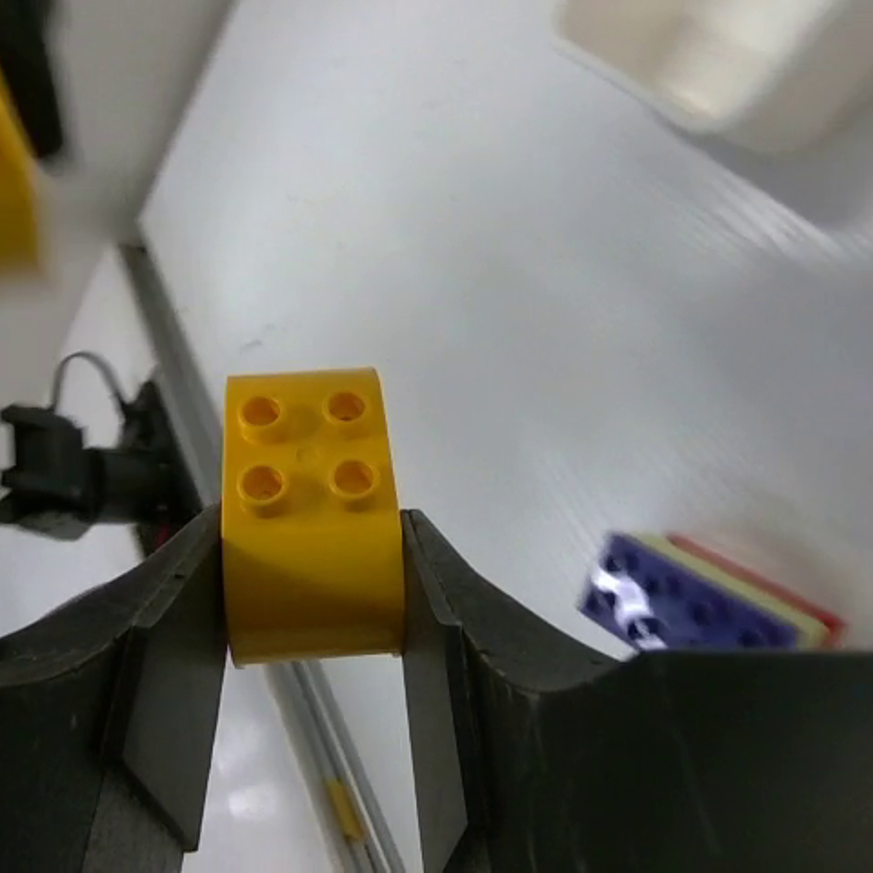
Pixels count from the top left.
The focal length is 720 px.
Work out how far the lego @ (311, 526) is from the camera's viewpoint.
12.7 centimeters
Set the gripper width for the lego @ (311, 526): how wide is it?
3.1 centimeters
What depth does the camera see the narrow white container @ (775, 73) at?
20.9 centimeters
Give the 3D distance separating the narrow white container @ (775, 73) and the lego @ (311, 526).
19.9 centimeters
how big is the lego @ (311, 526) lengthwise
5.6 centimeters
